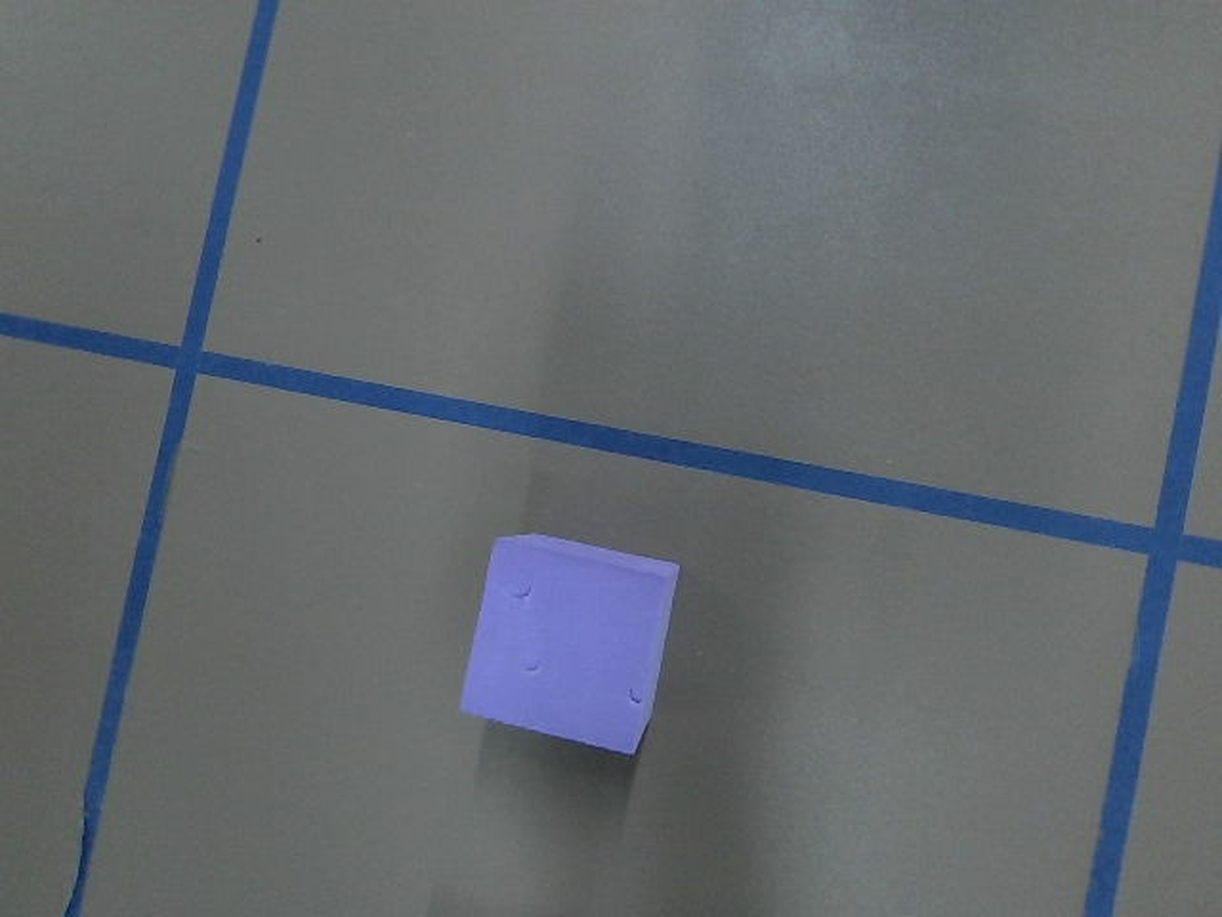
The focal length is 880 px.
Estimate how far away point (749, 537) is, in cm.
34.6
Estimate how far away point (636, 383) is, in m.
0.356
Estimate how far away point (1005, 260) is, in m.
0.337
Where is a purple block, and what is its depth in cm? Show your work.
Location: (575, 616)
Edges: (479, 621), (660, 660)
Apparent span = √((660 - 479)² + (660 - 621)²) = 185 px
Actual span ≈ 6.2 cm
Depth = focal length × actual span / apparent span = 880 × 6.2 / 185 = 29.5 cm
